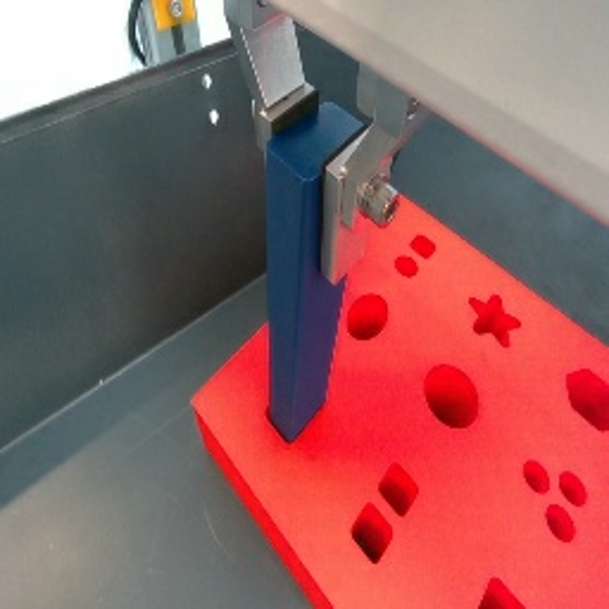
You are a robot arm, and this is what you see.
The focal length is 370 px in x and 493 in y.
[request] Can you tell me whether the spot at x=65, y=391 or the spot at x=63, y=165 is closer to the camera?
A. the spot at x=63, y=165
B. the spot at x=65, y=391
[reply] A.
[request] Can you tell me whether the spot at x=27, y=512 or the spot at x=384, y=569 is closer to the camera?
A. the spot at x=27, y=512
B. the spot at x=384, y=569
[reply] B.
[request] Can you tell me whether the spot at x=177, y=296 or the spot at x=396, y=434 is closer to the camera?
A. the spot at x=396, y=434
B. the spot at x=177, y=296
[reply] A.
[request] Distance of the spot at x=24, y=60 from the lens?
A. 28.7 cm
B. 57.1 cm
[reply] A.
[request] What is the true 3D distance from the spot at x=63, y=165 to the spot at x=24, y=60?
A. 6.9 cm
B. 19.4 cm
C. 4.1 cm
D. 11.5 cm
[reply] D.
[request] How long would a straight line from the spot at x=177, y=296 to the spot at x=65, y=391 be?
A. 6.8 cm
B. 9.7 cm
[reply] B.
